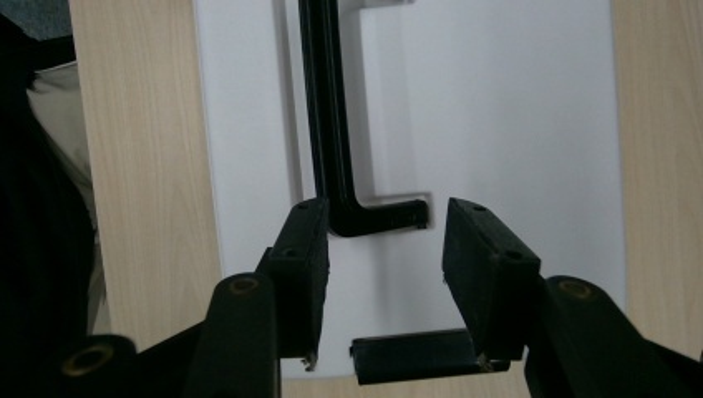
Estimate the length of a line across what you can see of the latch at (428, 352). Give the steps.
Actual size ≈ 2.1 cm
Endpoints: (426, 331), (431, 378)
Size in the image = sqrt((431 - 426)^2 + (378 - 331)^2) = 47 px
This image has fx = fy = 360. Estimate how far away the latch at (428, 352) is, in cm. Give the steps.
Distance from the camera = focal length * actual size / size in the image = 360 * 2.1 / 47 = 16.1 cm
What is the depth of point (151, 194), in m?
0.30
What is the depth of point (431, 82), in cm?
15.1
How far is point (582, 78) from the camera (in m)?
0.15
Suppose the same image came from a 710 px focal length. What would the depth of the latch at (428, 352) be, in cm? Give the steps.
Distance from the camera = focal length * actual size / size in the image = 710 * 2.1 / 47 = 31.7 cm
